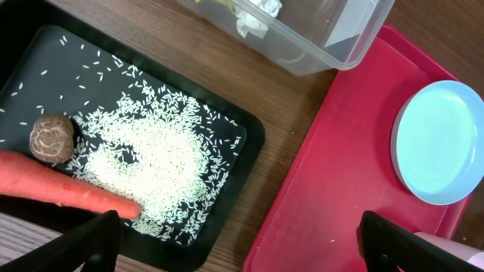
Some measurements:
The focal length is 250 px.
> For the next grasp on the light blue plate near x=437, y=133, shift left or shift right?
Going by the photo, right.
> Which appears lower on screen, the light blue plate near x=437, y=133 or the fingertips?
In the camera image, the fingertips appear lower than the light blue plate near x=437, y=133.
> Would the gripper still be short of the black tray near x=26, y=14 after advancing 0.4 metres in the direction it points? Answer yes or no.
no
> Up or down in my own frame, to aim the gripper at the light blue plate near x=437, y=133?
It's down in the gripper's frame.
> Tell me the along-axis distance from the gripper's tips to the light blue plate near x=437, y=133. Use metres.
Around 0.272 metres to go.
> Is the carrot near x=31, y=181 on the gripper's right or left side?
My answer: left.
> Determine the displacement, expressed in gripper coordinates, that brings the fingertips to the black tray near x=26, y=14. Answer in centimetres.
The gripper should go 20.5 centimetres to the left, 7.5 centimetres up and 18.7 centimetres forward.
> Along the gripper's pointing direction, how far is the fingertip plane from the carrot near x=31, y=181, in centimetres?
About 11.2 centimetres along the axis.
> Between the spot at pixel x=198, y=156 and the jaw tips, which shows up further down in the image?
In the image, the jaw tips appear further down.
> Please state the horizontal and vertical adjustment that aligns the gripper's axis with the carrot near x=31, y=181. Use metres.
To center the carrot near x=31, y=181 on the tool axis, the gripper moves 0.195 metres to the left and 0.064 metres down.
